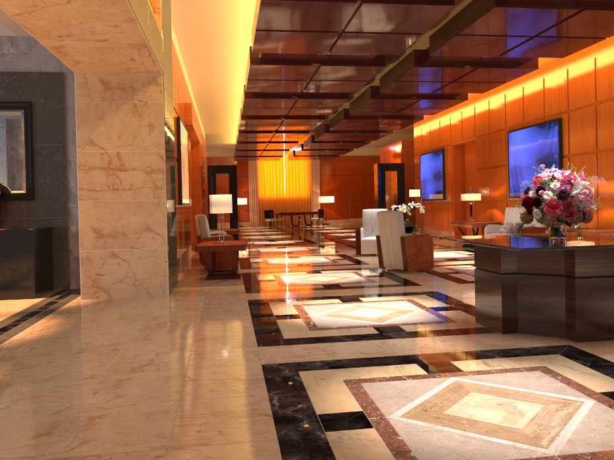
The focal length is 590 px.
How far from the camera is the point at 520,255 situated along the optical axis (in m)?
4.74

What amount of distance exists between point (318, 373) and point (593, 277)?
227cm

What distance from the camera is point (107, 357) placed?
14.3ft

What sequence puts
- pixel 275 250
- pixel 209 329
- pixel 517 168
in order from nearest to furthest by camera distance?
pixel 209 329, pixel 517 168, pixel 275 250

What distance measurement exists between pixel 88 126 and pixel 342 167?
1008 inches

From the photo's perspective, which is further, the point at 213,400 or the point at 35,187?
the point at 35,187

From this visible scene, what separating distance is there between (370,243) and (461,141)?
5.02 metres

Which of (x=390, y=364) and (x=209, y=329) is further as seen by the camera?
(x=209, y=329)

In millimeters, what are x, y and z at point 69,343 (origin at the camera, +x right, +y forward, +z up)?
(-1939, 4842, -925)

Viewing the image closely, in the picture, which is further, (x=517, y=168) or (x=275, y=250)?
(x=275, y=250)

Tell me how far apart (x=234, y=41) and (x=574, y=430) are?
9.62 metres

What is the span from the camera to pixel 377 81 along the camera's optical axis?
14.7 metres

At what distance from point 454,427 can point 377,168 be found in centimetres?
1811

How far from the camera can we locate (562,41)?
7.99 meters

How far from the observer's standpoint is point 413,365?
3933 millimetres

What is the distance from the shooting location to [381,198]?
67.8 feet

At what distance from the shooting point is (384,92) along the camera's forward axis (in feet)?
37.8

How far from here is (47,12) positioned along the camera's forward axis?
4.84 meters

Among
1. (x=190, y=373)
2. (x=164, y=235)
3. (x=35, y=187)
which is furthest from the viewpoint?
(x=35, y=187)

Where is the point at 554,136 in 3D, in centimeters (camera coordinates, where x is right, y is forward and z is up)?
(462, 1081, 174)

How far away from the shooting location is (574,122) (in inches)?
403

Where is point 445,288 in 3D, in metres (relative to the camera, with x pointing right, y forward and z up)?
(1.73, 7.31, -0.73)

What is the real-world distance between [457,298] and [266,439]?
423 centimetres
